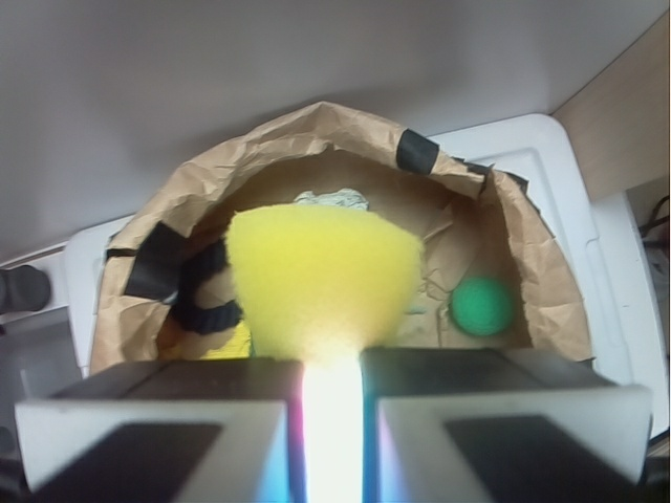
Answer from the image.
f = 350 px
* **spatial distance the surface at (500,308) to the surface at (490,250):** 5 centimeters.
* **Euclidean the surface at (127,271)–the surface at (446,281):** 21 centimeters.
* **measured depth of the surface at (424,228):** 25 centimeters.
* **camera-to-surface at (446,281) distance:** 25 centimeters.
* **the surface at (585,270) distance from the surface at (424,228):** 13 centimeters.
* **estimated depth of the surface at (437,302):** 25 centimeters.
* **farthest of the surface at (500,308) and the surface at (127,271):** The surface at (500,308).
